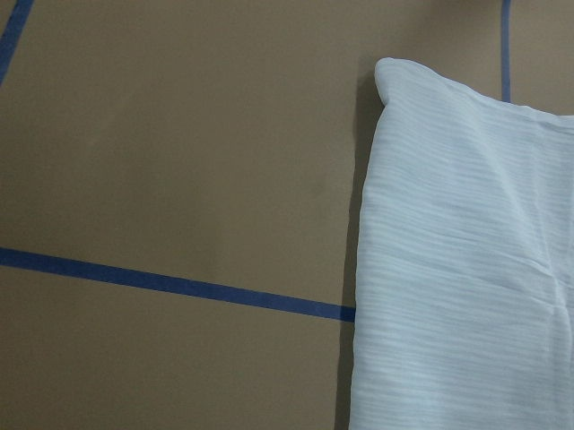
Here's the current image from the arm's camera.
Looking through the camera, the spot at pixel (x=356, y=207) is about 31.1 centimeters away.
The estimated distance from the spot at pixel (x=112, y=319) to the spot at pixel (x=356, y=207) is 18.1 centimeters.
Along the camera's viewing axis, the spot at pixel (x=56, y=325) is 23.4 centimeters out.
